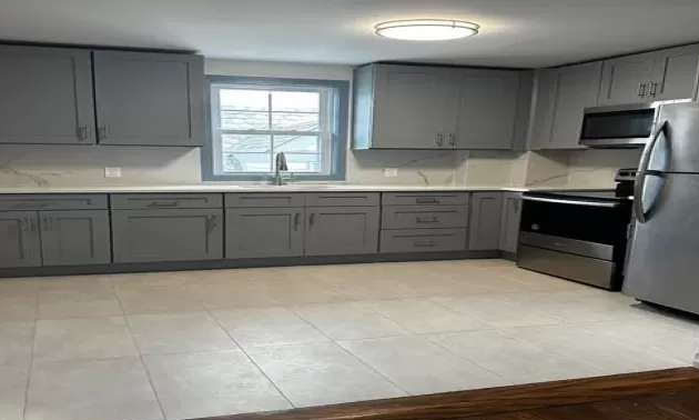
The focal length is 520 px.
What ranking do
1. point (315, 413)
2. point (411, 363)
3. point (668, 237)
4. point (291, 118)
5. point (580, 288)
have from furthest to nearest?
point (291, 118) > point (580, 288) > point (668, 237) > point (411, 363) > point (315, 413)

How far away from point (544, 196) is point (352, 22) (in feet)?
8.16

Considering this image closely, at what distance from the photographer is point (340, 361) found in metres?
2.66

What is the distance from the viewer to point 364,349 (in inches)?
112

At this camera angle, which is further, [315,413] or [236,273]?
[236,273]

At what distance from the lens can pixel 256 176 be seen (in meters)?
5.11

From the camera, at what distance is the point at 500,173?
5.76 m

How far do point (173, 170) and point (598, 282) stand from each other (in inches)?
152

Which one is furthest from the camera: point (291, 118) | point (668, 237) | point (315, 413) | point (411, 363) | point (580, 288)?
point (291, 118)

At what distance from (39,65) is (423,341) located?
366cm

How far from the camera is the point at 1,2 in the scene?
285 centimetres

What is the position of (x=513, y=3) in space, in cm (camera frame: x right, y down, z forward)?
(88, -111, 279)

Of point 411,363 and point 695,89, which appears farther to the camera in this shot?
point 695,89

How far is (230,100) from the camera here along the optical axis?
4998mm

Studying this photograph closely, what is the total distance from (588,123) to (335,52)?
7.70 feet

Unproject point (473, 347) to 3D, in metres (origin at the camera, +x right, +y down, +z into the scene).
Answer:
(0.69, 0.77, 2.92)

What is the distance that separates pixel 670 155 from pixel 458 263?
218 centimetres

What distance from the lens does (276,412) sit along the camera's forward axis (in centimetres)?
204

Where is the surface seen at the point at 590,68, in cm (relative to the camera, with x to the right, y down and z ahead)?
(219, -128, 469)

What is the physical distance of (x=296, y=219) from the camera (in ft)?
15.6

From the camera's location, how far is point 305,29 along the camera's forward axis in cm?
349

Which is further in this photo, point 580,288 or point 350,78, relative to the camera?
point 350,78

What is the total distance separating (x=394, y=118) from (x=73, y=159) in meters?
2.98
